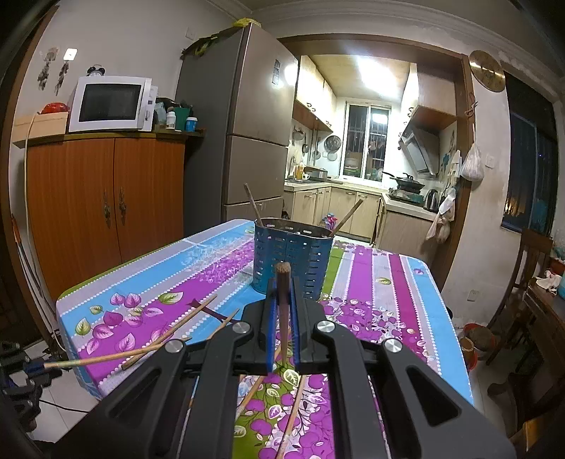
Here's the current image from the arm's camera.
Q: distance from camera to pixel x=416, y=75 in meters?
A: 1.20 m
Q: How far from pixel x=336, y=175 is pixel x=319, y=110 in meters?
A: 1.27 m
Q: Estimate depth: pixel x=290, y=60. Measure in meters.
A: 1.12 m
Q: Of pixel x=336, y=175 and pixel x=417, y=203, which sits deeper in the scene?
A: pixel x=336, y=175
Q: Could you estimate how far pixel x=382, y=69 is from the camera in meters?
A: 1.79 m
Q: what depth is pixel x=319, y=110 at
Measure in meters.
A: 2.49 m
